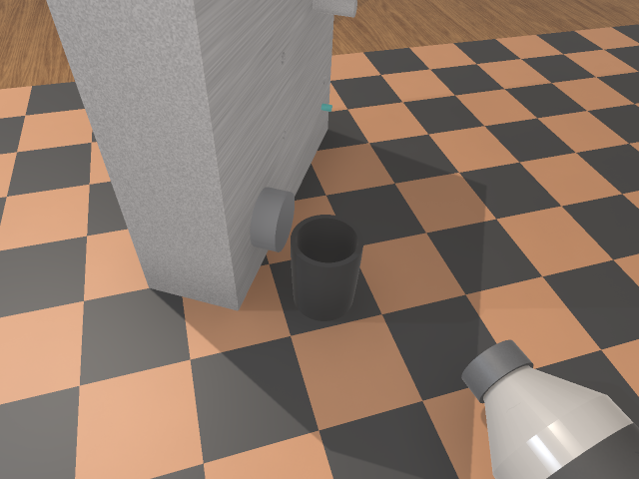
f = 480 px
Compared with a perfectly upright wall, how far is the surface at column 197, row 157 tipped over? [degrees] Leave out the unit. 0
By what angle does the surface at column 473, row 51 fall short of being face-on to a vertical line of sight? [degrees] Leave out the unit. 0
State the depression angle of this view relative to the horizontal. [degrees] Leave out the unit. 46
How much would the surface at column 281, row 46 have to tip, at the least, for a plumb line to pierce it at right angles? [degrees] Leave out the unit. 90
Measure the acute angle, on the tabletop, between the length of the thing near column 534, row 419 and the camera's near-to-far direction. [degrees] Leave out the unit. 28
